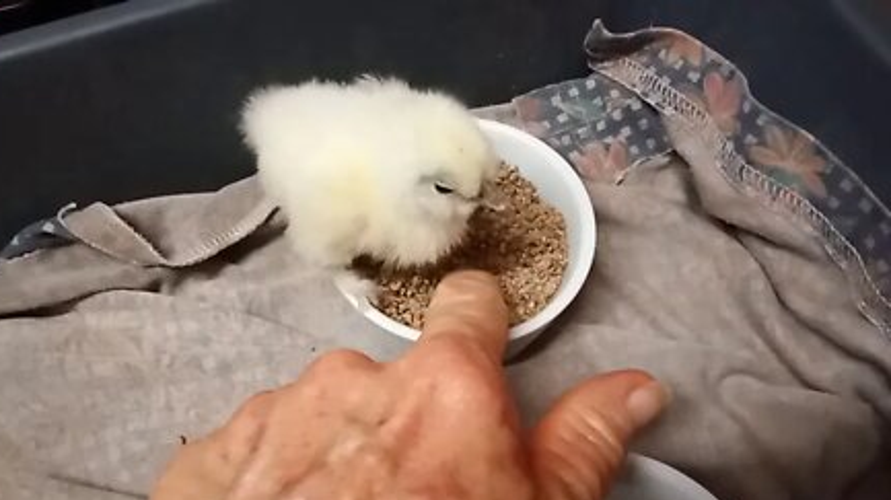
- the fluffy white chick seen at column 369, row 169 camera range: 68.0 centimetres
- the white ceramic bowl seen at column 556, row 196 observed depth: 76.3 centimetres
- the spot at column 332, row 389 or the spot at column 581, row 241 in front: the spot at column 332, row 389
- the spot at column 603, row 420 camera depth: 62.8 centimetres
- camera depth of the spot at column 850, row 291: 75.5 centimetres
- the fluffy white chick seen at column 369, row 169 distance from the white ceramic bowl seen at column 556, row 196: 11.0 centimetres
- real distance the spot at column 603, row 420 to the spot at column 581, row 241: 13.1 centimetres
